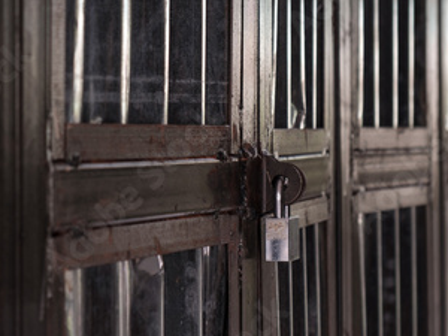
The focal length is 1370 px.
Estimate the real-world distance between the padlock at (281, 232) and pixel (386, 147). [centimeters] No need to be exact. 31 cm
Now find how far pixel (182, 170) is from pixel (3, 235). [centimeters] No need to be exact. 21 cm
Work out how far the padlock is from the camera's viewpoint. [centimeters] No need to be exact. 115 cm
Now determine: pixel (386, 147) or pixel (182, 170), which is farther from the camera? pixel (386, 147)
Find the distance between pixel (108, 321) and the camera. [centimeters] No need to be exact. 100 cm
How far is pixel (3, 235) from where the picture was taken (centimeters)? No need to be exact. 89 cm
